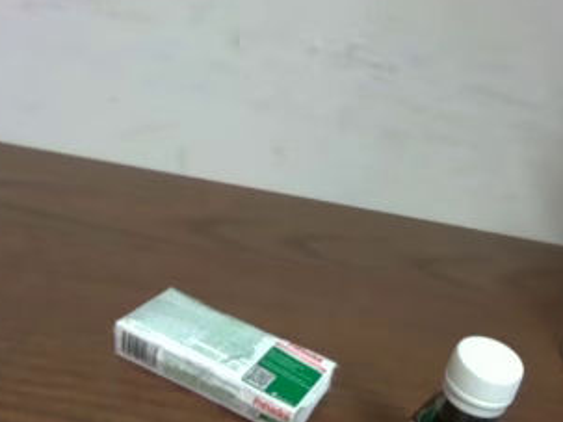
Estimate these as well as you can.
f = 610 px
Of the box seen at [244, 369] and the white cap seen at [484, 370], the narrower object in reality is the white cap.
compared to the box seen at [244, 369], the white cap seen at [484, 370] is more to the right in this shot.
